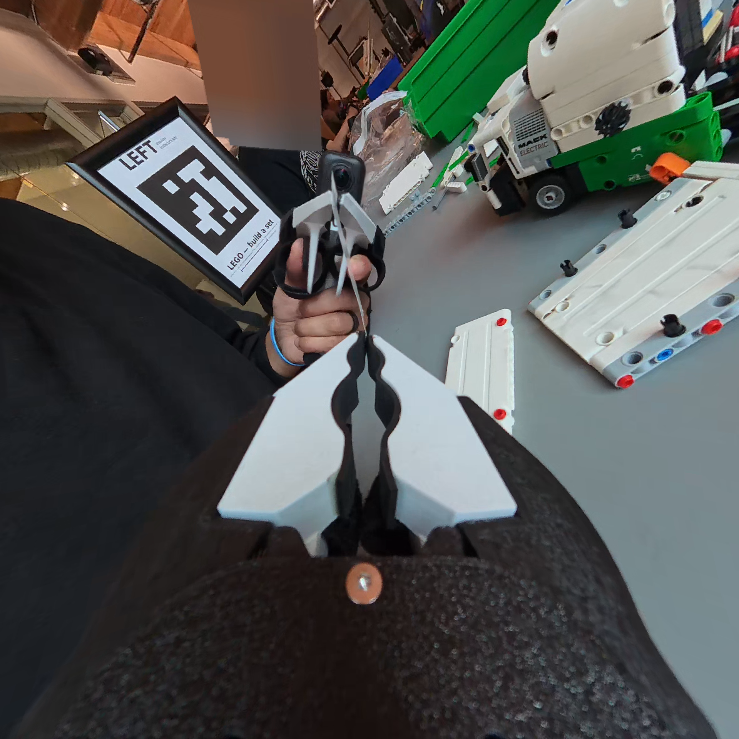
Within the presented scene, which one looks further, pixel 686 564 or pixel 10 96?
pixel 10 96

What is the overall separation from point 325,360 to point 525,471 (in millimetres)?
71

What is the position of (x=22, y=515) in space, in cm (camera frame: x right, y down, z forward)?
(-19.8, 8.4, 17.7)

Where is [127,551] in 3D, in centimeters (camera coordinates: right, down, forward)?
(-15.2, 11.4, 19.4)

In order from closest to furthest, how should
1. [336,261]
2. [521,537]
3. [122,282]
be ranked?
[521,537] < [336,261] < [122,282]

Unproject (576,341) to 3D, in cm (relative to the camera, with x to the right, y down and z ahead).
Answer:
(10.0, -1.4, 14.9)

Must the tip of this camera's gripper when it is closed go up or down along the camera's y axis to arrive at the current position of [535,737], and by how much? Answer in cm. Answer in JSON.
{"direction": "down", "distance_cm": 5.8}

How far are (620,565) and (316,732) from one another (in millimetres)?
113

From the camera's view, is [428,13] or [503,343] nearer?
[503,343]

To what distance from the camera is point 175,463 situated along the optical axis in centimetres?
23.7

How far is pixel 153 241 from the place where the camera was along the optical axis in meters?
3.083

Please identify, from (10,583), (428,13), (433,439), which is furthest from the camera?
(428,13)

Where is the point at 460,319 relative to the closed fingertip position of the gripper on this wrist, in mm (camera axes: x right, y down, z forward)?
(70, -22, 81)

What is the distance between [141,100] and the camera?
3425 millimetres

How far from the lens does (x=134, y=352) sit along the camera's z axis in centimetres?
25.4

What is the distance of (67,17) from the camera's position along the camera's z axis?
109.28 inches

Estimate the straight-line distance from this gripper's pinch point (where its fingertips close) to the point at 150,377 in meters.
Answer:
0.207

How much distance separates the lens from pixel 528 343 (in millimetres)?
178

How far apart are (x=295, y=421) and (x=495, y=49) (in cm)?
60.3

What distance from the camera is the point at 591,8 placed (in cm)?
13.3

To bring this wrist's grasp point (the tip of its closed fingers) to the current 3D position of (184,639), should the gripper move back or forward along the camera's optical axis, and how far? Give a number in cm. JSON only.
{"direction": "back", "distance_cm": 10.9}

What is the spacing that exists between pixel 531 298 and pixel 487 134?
0.111 m

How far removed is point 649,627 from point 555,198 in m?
0.233

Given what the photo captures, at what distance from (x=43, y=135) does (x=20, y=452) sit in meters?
4.470

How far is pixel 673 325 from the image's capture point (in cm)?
11.6

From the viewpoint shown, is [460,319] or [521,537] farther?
[460,319]

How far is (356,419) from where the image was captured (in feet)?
0.836
